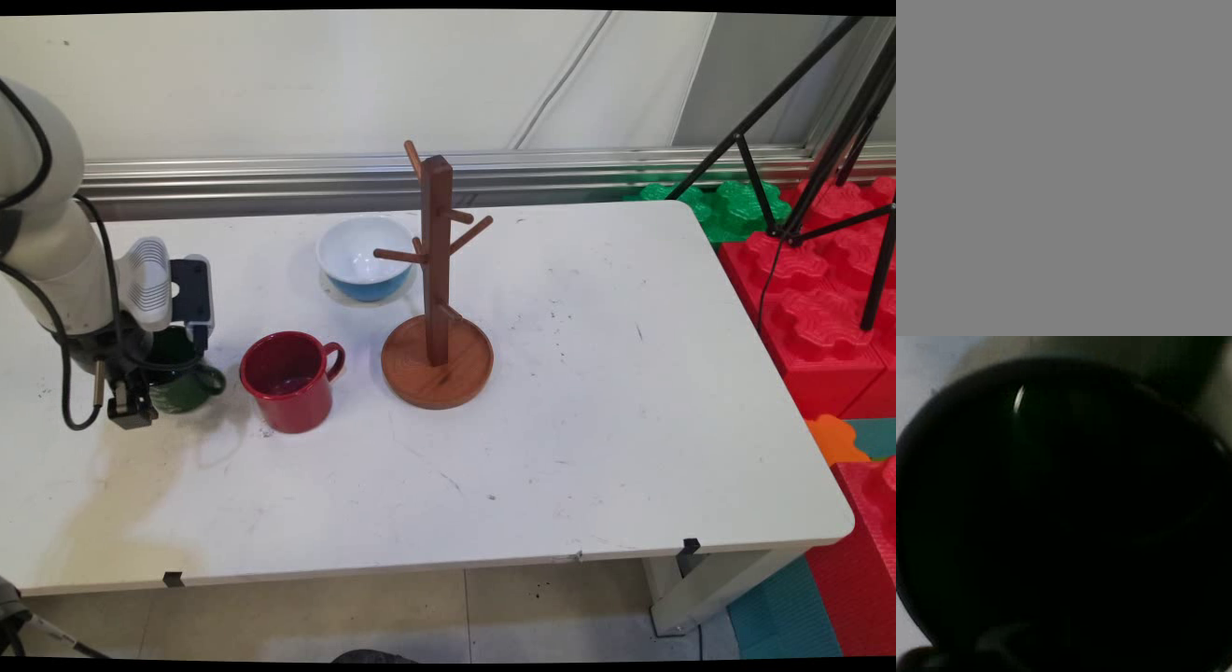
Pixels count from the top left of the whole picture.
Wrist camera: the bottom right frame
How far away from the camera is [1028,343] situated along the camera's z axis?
0.772ft

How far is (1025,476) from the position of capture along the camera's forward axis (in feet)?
0.77

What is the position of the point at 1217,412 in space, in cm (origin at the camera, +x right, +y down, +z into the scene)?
(4.6, -2.8, 23.1)

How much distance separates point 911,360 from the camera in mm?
248

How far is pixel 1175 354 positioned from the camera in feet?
0.68

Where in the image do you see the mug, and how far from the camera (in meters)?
[1073,528], 0.237 meters

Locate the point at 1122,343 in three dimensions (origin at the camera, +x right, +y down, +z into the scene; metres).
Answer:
(0.018, -0.049, 0.228)

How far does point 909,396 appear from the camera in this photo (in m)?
0.25

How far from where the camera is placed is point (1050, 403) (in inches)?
8.79

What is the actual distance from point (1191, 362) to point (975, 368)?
0.240 ft

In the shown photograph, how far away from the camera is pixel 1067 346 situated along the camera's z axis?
0.763ft

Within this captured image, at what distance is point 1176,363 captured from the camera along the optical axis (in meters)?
0.21

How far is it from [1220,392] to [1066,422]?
0.05 meters
